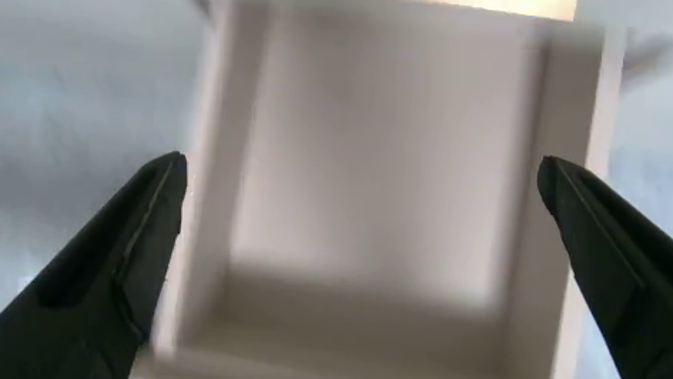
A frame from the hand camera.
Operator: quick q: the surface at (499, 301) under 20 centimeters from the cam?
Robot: no
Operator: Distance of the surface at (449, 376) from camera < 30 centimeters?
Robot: no
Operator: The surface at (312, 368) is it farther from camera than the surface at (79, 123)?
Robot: no
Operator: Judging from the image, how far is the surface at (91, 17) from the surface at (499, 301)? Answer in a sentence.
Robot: Measured point to point, the surface at (91, 17) and the surface at (499, 301) are 53.4 centimeters apart.
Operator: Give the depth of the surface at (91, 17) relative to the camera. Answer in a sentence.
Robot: The distance from the camera to the surface at (91, 17) comes out to 48.5 centimeters.
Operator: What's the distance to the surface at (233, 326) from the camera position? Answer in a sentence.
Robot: Seen from the camera, the surface at (233, 326) lies at a depth of 51.3 centimeters.
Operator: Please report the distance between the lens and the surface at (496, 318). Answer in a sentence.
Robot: Seen from the camera, the surface at (496, 318) lies at a depth of 51.5 centimeters.
